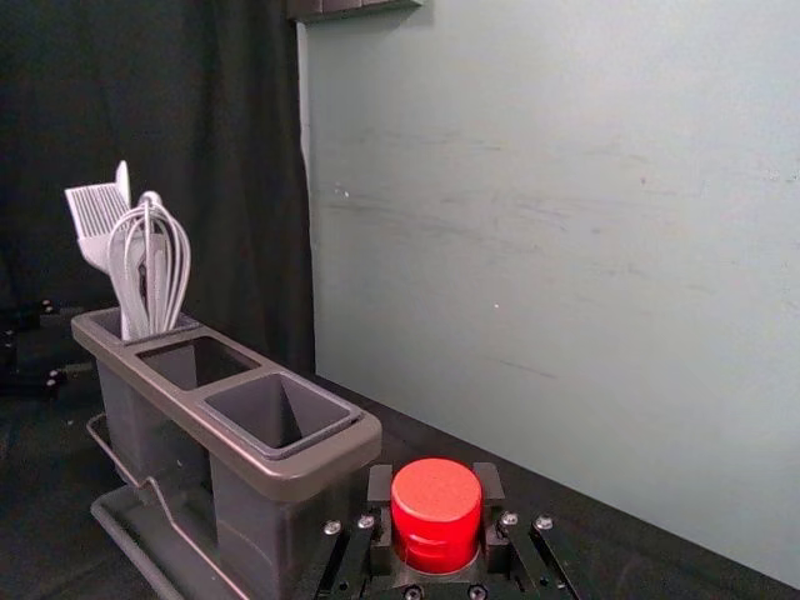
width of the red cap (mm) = 23
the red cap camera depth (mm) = 135
